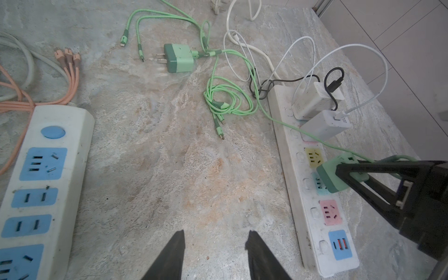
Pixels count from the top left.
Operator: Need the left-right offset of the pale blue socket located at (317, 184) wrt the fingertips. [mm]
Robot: Right by 171 mm.
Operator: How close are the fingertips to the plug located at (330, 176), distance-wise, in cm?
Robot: 21 cm.
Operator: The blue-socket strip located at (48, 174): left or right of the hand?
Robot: Left.
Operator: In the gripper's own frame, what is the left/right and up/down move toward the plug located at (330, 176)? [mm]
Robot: Right by 168 mm, down by 49 mm.
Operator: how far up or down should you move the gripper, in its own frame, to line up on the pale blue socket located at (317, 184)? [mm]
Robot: Down by 79 mm.
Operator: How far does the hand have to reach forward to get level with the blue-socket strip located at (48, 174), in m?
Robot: 0.08 m.
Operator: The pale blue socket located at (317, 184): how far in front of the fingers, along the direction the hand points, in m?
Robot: 0.14 m.
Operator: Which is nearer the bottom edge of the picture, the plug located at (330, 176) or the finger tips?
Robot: The finger tips.
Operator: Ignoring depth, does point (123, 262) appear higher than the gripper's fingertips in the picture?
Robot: No.
